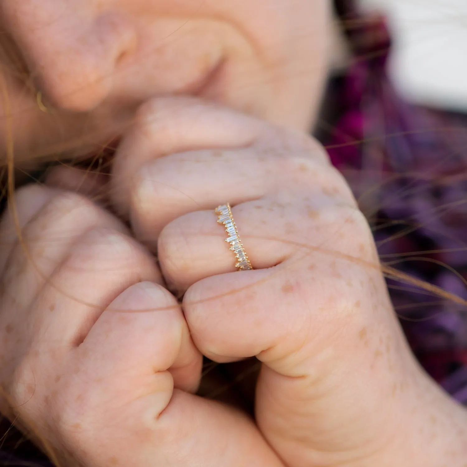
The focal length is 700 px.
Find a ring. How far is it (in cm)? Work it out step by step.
Location: (233, 237)
Opposite edges: (221, 205), (246, 270)
Apparent span = sqrt((246 - 221)**2 + (270 - 205)**2) = 70 px
Real span ~ 1.8 cm
Depth = focal length * real span / apparent span = 700 * 1.8 / 70 = 18.0 cm
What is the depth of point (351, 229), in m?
0.198
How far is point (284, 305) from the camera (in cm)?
17.6
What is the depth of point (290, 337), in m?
0.177
